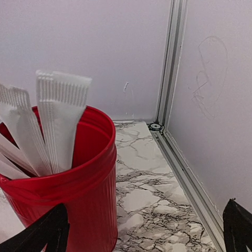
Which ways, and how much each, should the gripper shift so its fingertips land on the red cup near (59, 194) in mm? 51 mm left, 10 mm up, 5 mm forward.
